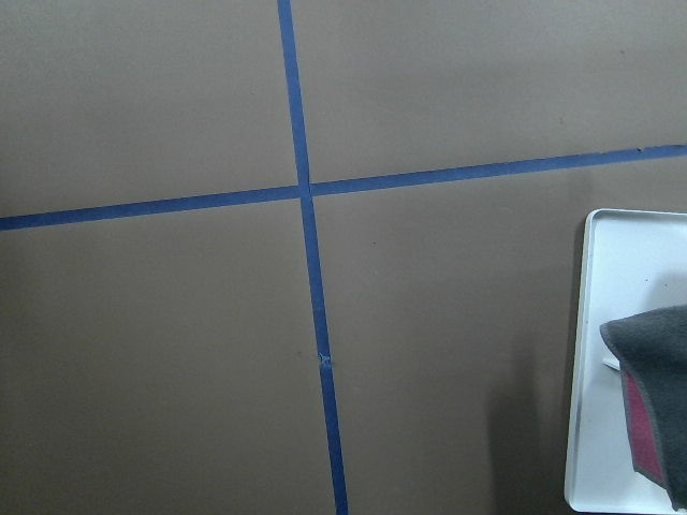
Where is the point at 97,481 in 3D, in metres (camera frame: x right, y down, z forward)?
(-0.196, 0.175, 0.395)

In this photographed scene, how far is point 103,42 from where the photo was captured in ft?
1.248

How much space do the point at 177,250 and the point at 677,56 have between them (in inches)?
16.60

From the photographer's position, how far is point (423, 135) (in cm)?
39.0

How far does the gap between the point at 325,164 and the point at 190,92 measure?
0.384ft

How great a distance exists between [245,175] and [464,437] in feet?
0.888

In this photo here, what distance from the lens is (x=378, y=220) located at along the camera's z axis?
391 mm

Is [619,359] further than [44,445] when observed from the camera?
No

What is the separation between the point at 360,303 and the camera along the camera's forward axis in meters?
0.394

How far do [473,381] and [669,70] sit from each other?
290 millimetres

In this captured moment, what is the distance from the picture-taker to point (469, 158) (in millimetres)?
391

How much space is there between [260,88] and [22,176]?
0.642 ft

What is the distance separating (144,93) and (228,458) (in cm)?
29.2

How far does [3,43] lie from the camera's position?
37.9 centimetres

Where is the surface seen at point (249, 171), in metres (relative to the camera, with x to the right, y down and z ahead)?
(-0.073, -0.069, 0.387)

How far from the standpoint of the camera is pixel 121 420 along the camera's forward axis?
0.393 m

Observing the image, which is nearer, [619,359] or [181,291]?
[619,359]

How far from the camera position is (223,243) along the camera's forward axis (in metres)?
0.389

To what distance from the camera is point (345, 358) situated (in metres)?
0.395

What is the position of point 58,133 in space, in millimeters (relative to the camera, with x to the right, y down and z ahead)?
(-219, -97, 382)

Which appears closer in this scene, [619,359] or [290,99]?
[619,359]
